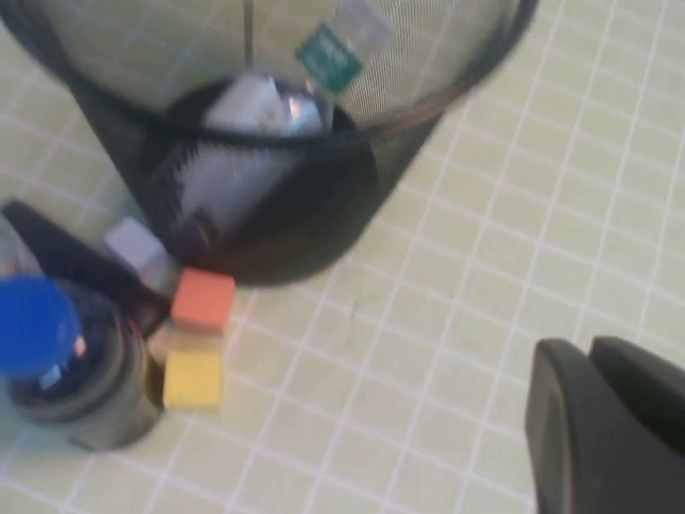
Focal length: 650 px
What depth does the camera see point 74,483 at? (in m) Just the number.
0.402
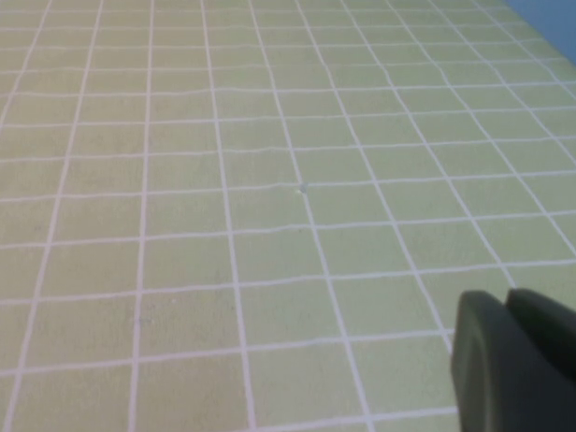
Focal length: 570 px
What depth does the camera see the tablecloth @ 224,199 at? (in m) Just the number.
0.357
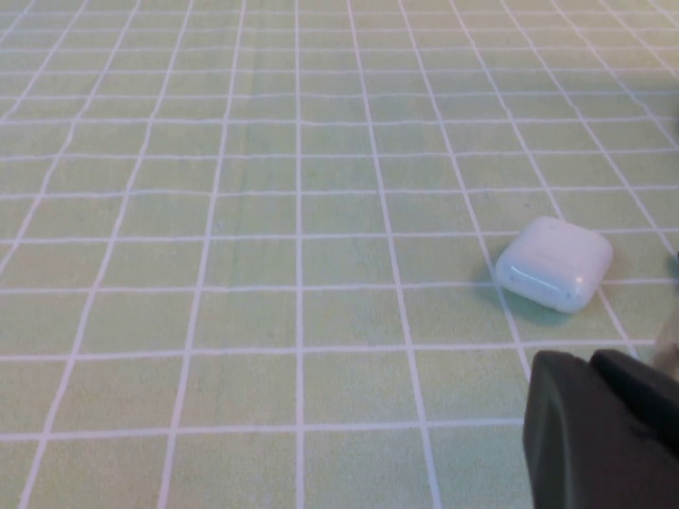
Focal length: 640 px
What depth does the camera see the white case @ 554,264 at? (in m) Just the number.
0.293
